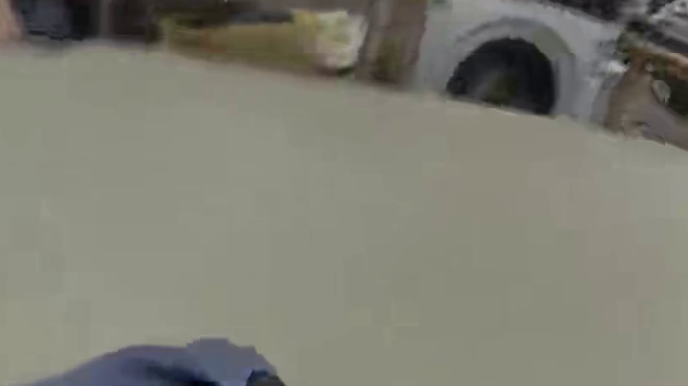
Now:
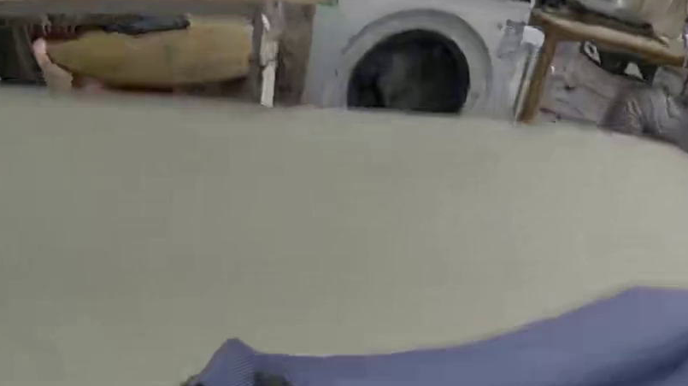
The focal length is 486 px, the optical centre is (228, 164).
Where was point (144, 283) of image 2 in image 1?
[306, 206]
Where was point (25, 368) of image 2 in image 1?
[207, 261]
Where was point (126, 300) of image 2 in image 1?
[294, 217]
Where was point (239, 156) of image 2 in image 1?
[372, 122]
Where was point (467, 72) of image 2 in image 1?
[555, 87]
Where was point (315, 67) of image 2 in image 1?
[423, 62]
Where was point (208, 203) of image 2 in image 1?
[352, 153]
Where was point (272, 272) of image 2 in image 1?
[415, 212]
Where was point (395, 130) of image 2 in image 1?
[501, 121]
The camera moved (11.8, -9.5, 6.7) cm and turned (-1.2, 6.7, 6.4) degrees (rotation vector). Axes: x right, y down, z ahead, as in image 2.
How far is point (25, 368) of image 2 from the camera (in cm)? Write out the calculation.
In image 1: (207, 261)
Lens distortion: too large to triangulate
Estimated depth ~ 38.7 cm
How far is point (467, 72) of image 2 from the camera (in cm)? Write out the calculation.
In image 1: (555, 87)
Lens distortion: too large to triangulate
Estimated depth ~ 118.9 cm
